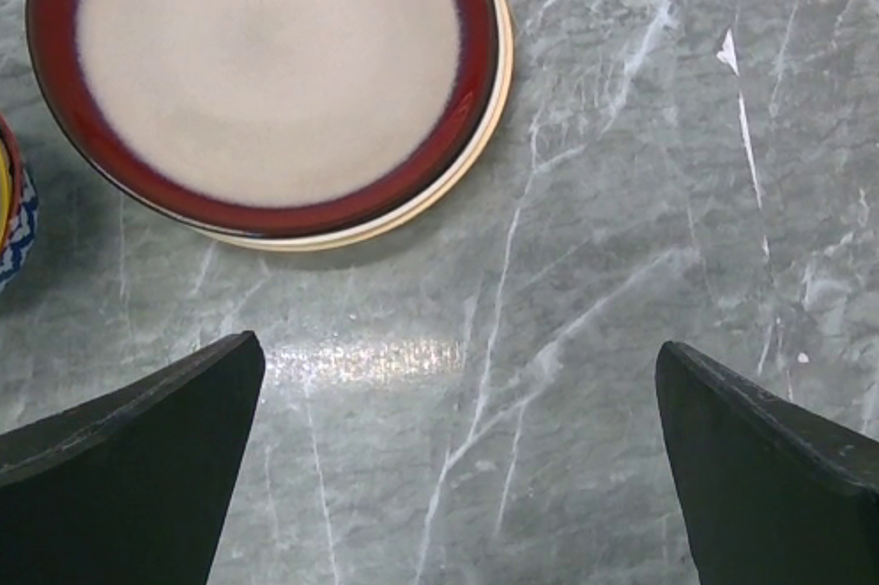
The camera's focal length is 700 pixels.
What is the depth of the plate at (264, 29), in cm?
30.3
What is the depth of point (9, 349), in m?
0.322
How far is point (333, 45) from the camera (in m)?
0.325
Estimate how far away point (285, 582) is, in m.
0.301
